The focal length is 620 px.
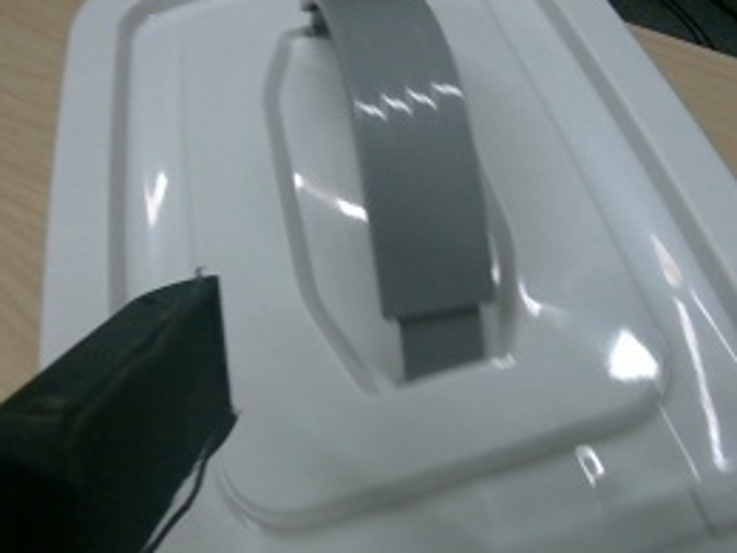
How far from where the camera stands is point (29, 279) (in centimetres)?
33.3

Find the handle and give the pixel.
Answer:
[409,163]

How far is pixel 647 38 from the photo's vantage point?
0.36m

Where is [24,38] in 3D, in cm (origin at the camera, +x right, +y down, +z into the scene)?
(-23.1, -16.2, 44.1)

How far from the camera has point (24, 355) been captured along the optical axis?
1.017 ft

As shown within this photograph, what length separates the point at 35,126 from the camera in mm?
392

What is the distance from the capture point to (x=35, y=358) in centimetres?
30.8

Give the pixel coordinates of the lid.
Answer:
[197,134]

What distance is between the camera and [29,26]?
448mm

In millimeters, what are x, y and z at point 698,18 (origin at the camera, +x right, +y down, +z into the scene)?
(698, -547, 1213)

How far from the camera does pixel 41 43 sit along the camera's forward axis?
1.430 feet

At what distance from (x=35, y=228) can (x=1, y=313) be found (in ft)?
0.17

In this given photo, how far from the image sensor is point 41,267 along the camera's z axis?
1.100ft
